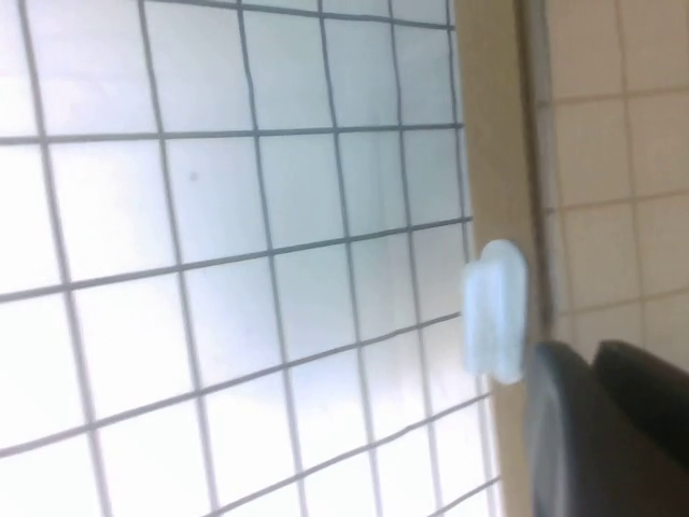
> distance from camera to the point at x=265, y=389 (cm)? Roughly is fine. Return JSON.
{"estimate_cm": 28}
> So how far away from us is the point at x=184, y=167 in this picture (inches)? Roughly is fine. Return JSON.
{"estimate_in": 10}
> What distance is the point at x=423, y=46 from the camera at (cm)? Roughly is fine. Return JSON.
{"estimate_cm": 33}
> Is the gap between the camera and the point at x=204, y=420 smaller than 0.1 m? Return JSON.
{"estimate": false}
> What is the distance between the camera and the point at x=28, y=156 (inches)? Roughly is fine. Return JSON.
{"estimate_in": 9}
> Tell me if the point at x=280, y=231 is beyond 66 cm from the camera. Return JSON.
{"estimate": false}
